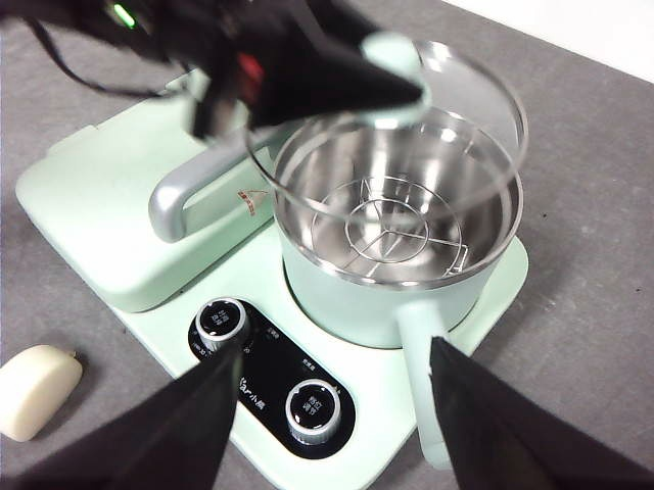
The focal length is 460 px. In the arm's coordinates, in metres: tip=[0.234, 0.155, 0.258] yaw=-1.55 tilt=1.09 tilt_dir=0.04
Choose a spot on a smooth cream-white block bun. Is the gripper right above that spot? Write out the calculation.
Smooth cream-white block bun: at (42, 375)
Where the gripper would land: below the image
Error right in the image ≈ -0.211 m
Error up in the image ≈ 0.083 m
Image right, in the arm's axes = (cos(yaw), sin(yaw)) = (cos(-1.55), sin(-1.55)) = (0.021, -1.000)
Image up, in the arm's axes = (-sin(yaw), cos(yaw)) = (1.000, 0.021)
Move = error right × image right + error up × image up = -0.211 × (0.021, -1.000) + 0.083 × (1.000, 0.021) = (0.079, 0.213) m
Goal = tip + move = (0.234, 0.155) + (0.079, 0.213) = (0.313, 0.368) m
Distance to move = √(0.079² + 0.213²) = 0.227 m
Lined up (within 0.02 m)? 0.227 ≥ 0.02, so no
